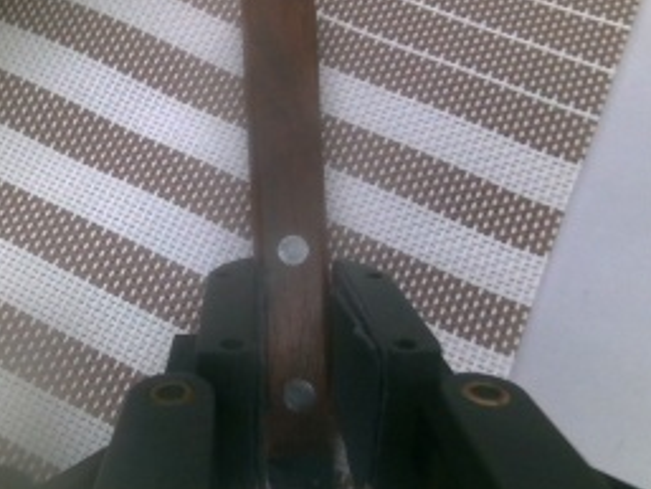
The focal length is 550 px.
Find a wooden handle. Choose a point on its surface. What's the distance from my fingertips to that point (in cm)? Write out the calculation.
Where the fingertips would meet: at (288, 305), depth ≈ 11.2 cm
Wooden handle: at (277, 6), depth ≈ 9.9 cm
Ahead = object depth - fingertip depth = 9.9 - 11.2 = -1.3 cm
Right of the fingertips ≈ -0.3 cm
Down from the fingertips ≈ -5.5 cm
Distance = √(ahead² + right² + down²) = √((-1.3)² + (-0.3)² + (-5.5)²) = 5.7 cm
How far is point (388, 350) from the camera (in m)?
0.07
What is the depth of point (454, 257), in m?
0.11
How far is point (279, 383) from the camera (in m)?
0.09
